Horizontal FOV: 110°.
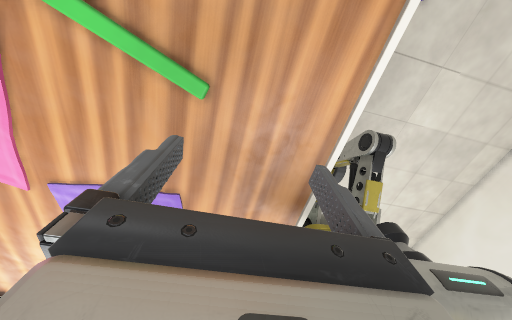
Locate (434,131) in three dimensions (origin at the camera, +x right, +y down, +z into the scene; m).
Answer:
(1.094, -0.175, 1.104)

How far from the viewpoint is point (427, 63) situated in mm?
921

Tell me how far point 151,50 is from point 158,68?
0.020 m

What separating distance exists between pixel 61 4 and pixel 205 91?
0.174 m

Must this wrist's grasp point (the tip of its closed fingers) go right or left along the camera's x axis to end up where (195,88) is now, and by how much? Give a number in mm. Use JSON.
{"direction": "left", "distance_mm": 79}

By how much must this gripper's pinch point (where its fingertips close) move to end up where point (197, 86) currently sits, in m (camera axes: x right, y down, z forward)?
(-0.076, -0.102, 0.094)

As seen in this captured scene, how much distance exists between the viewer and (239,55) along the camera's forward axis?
0.241 m

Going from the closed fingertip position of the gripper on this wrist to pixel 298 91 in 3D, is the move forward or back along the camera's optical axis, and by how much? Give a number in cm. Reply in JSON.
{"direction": "forward", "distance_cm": 11.3}

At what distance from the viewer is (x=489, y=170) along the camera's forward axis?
125.8cm

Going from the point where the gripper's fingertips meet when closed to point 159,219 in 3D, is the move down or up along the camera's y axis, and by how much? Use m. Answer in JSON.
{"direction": "down", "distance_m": 0.018}

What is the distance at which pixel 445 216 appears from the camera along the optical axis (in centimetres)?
145.2

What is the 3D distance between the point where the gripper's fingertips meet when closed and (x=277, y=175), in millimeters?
191

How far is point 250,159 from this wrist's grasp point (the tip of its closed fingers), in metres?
0.166

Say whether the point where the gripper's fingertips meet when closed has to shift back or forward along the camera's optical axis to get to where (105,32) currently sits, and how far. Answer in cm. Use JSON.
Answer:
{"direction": "forward", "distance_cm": 6.3}

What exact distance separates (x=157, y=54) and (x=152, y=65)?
0.051 feet

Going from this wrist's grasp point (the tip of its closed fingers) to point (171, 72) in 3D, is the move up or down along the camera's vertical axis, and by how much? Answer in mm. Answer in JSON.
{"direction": "up", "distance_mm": 117}

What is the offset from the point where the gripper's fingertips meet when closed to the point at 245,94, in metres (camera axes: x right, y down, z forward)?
(-0.011, -0.098, 0.113)

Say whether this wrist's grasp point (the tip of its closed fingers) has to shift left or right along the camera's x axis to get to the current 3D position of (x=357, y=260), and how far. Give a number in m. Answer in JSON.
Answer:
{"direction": "right", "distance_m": 0.039}

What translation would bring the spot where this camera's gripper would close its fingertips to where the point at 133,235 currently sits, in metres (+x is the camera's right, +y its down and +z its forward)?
(-0.030, 0.020, -0.102)

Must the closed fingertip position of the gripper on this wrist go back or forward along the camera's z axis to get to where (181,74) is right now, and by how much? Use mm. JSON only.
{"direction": "forward", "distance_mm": 87}
